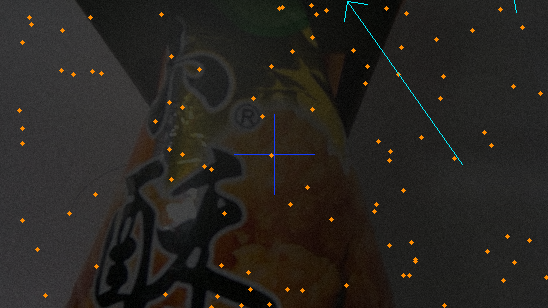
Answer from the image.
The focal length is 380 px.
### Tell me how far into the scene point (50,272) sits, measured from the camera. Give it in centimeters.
12.9cm

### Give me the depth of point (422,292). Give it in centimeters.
12.7cm

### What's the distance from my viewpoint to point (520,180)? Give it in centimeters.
14.1cm

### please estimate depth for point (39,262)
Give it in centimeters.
13.0cm

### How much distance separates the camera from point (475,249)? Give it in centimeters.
13.2cm

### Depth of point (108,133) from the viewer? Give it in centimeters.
14.8cm

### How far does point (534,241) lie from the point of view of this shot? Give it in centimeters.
13.3cm

